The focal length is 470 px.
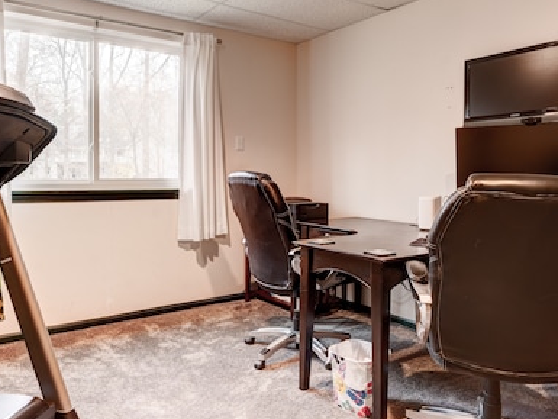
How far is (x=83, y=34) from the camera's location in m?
3.31

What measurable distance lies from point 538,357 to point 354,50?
2.80m

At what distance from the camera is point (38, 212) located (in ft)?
10.3

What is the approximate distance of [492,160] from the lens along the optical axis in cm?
261

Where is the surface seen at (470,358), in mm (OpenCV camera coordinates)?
(661, 512, 1677)

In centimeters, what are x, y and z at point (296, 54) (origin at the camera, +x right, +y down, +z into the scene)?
(16, -146, 435)

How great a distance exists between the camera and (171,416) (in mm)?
2220

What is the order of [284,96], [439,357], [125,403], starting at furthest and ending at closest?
[284,96], [125,403], [439,357]

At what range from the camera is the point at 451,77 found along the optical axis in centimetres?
303

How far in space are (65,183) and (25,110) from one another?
6.24ft

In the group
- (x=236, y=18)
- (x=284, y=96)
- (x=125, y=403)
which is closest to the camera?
(x=125, y=403)

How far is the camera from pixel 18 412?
1.62m

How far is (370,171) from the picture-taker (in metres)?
3.66

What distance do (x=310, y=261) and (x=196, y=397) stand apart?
2.86 ft

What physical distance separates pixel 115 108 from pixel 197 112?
614 millimetres

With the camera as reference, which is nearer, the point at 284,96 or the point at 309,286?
the point at 309,286

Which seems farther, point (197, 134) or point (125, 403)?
point (197, 134)

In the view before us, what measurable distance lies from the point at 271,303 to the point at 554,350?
102 inches

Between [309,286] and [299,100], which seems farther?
[299,100]

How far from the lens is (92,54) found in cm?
335

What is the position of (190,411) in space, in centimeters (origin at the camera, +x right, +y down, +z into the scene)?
(-41, 93, 227)

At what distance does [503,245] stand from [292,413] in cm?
128

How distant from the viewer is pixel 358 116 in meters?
3.73
